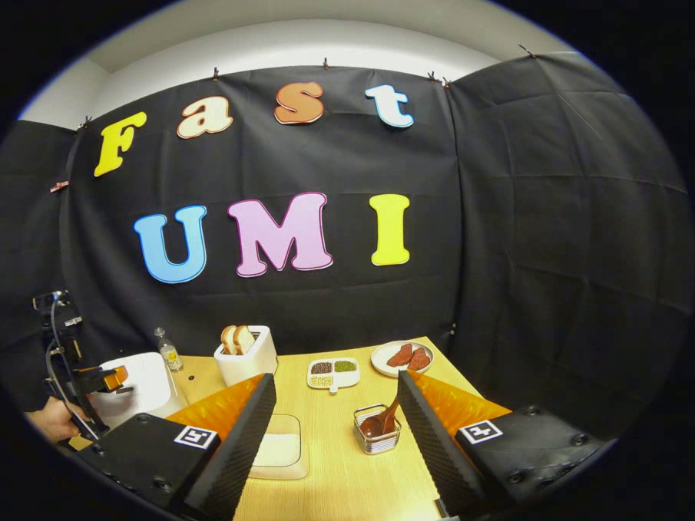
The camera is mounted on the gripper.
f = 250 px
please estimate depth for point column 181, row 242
30.2 inches
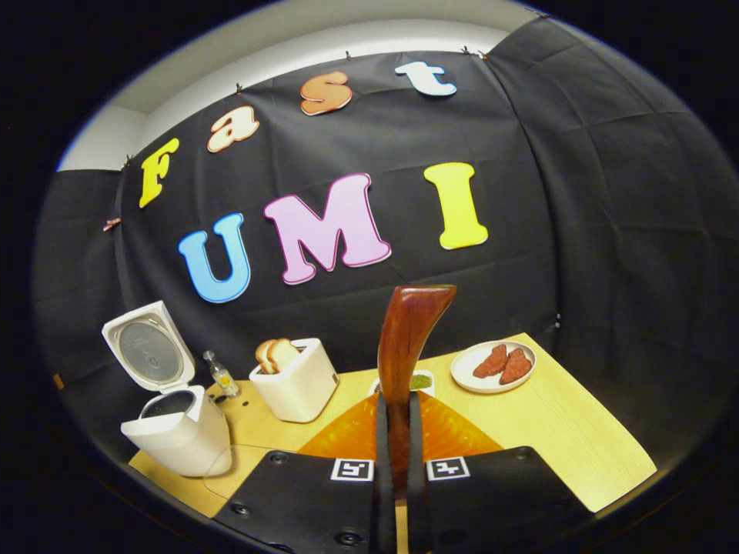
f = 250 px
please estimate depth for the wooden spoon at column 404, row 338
4.3 inches
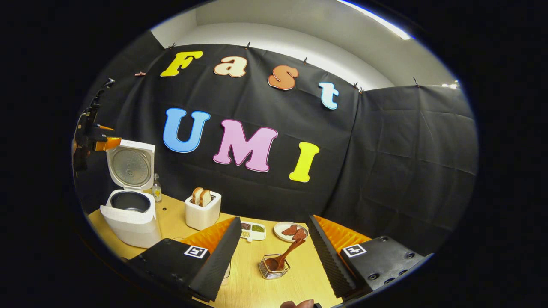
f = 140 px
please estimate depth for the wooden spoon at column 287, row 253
13.4 inches
